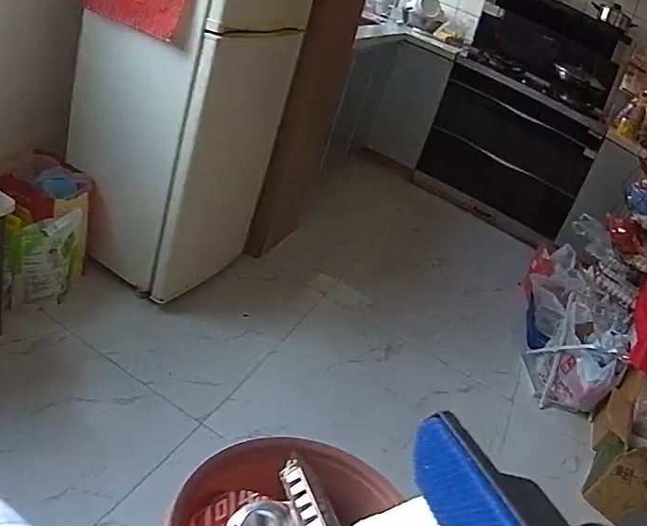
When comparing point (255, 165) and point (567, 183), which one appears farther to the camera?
point (567, 183)

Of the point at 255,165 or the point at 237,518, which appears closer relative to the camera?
the point at 237,518

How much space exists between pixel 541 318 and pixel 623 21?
1.907 meters

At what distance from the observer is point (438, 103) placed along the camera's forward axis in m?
3.099

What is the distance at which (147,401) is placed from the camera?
1437 mm

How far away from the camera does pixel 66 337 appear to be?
1.508m

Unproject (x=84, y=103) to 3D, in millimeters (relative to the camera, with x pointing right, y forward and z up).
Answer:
(-686, 1555, 476)

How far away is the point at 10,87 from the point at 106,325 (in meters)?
0.776

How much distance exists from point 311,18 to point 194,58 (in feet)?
1.798

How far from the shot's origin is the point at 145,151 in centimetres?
152.4

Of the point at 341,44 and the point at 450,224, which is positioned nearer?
the point at 341,44

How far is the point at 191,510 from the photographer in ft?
1.624

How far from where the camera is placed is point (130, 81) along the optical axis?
57.34 inches

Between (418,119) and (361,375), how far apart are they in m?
1.829

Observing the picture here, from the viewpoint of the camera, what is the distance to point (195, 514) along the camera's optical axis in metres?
0.500

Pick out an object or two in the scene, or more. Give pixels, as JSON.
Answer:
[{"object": "red wrapper", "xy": [232, 504]}]

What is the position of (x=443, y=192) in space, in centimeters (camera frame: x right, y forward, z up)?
(69.9, 328.9, 39.7)

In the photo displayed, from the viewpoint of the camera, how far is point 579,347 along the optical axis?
1.902 metres
